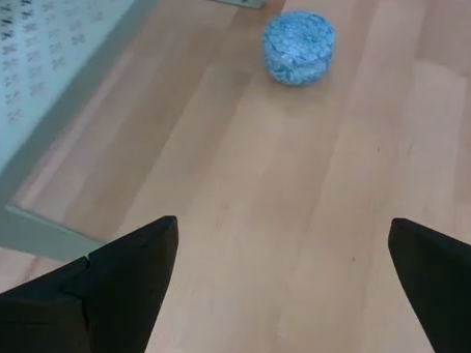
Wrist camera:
- Before grasping the blue patterned candle stick holder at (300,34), should you move the gripper right?
= Yep.
- Distance the end effector must still advance to come level with the blue patterned candle stick holder, in centimeters?
= 20.6
- Which direction along the image's vertical axis must the gripper shift to point at the blue patterned candle stick holder?
= up
